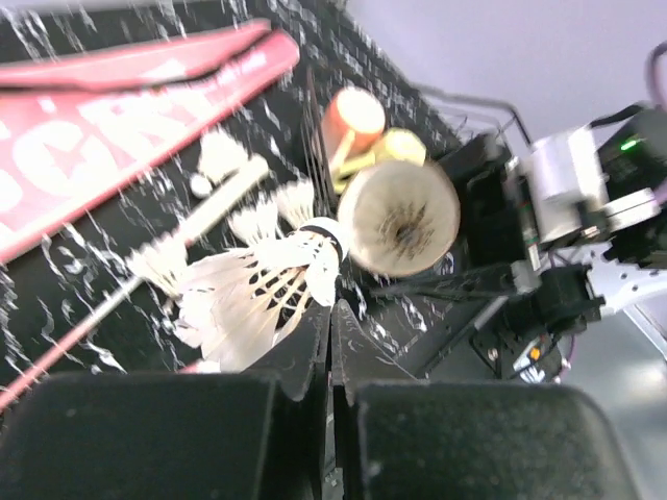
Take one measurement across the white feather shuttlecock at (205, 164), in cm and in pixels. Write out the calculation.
Real size ≈ 8.3 cm
Edges: (190, 178), (235, 140)
Size in pixels = √((235 - 190)² + (178 - 140)²) = 59 px
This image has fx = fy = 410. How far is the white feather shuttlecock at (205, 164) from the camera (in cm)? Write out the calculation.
Depth = focal length × real size / size in pixels = 410 × 8.3 / 59 = 57.7 cm
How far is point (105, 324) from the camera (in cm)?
42.9
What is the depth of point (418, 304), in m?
0.594
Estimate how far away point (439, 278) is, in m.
0.310
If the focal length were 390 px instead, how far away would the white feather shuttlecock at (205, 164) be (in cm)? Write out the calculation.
Depth = focal length × real size / size in pixels = 390 × 8.3 / 59 = 54.9 cm
